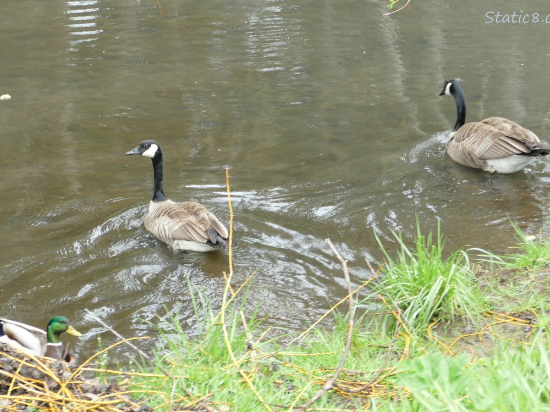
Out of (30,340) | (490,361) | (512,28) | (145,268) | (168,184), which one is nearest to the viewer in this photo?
(490,361)

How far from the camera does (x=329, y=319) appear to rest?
1026 cm

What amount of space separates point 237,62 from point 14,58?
4.49 m

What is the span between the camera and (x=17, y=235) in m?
13.3

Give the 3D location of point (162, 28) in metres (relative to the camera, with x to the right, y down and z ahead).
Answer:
(-2.57, -4.06, 28.40)

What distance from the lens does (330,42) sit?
86.8ft

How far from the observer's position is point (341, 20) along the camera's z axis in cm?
2961

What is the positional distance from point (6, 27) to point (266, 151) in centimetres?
1315

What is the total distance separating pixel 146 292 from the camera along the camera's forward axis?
11.4 metres

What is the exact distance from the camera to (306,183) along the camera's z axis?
15460mm

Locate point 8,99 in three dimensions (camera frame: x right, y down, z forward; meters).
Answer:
(-4.48, -1.79, 20.88)

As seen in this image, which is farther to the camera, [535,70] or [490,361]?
[535,70]

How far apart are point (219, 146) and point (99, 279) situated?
6103 millimetres

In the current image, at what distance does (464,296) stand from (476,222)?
15.6 ft

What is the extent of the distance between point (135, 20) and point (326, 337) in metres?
21.8

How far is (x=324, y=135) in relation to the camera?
59.6 feet

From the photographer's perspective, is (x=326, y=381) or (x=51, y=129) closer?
(x=326, y=381)

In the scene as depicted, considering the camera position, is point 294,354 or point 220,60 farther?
point 220,60

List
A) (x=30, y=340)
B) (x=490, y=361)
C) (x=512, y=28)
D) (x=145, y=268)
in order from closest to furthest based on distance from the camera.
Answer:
(x=490, y=361) → (x=30, y=340) → (x=145, y=268) → (x=512, y=28)

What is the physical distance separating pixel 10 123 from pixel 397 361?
12.7 m

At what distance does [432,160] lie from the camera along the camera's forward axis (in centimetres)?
1700

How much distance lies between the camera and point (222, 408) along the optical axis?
6.25 meters

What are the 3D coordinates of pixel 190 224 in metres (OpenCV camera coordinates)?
(-0.87, 0.20, 12.82)
